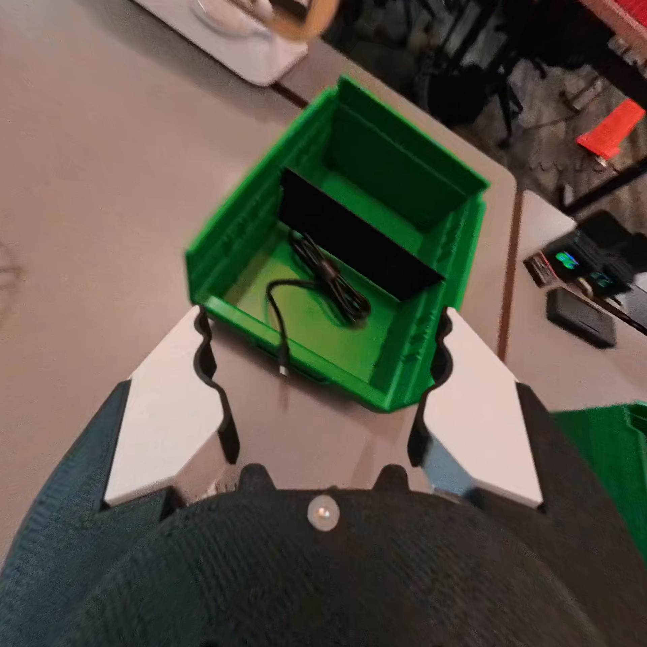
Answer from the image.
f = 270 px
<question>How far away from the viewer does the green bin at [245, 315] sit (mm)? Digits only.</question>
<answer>240</answer>
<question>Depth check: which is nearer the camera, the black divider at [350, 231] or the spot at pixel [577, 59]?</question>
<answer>black divider at [350, 231]</answer>
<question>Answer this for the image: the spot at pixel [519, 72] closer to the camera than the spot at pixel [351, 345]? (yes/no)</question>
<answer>No.</answer>
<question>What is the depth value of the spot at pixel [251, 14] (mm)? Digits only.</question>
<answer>299</answer>
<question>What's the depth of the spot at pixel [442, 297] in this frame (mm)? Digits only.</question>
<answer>280</answer>
